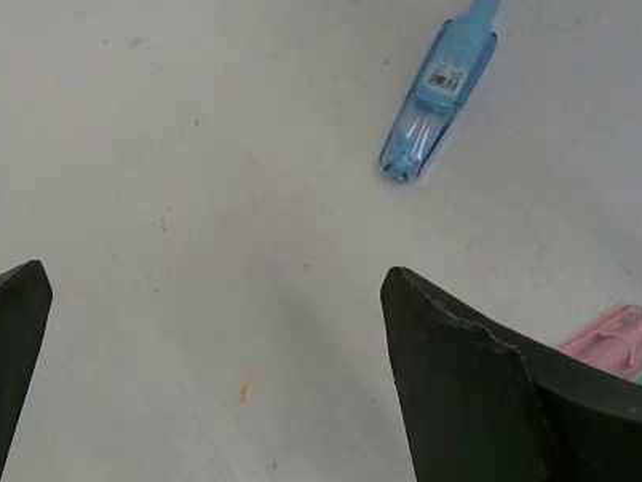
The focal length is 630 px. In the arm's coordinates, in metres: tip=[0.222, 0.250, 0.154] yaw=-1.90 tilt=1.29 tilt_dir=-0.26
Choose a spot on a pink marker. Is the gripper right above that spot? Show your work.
Pink marker: at (625, 342)
Going straight down, the gripper lands at: (299, 368)
Gap right in the picture ≈ 0.127 m
Gap up in the picture ≈ 0.004 m
Picture right, in the arm's axes = (cos(yaw), sin(yaw)) = (cos(-1.90), sin(-1.90)) = (-0.323, -0.946)
Picture up, in the arm's axes = (-sin(yaw), cos(yaw)) = (0.946, -0.323)
Move = gap right · picture right + gap up · picture up = 0.127 · (-0.323, -0.946) + 0.004 · (0.946, -0.323) = (-0.037, -0.121) m
Goal = tip + move = (0.222, 0.250) + (-0.037, -0.121) = (0.185, 0.129) m
Distance to move = √((-0.037)² + (-0.121)²) = 0.127 m
Lined up (within 0.02 m)? 0.127 ≥ 0.02, so no
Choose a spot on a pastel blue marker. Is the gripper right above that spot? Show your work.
Pastel blue marker: at (460, 51)
Going straight down, the gripper lands at: (299, 368)
Gap right in the picture ≈ 0.082 m
Gap up in the picture ≈ 0.139 m
Picture right, in the arm's axes = (cos(yaw), sin(yaw)) = (cos(-1.90), sin(-1.90)) = (-0.323, -0.946)
Picture up, in the arm's axes = (-sin(yaw), cos(yaw)) = (0.946, -0.323)
Move = gap right · picture right + gap up · picture up = 0.082 · (-0.323, -0.946) + 0.139 · (0.946, -0.323) = (0.105, -0.122) m
Goal = tip + move = (0.222, 0.250) + (0.105, -0.122) = (0.327, 0.128) m
Distance to move = √(0.105² + (-0.122)²) = 0.161 m
Lined up (within 0.02 m)? 0.161 ≥ 0.02, so no
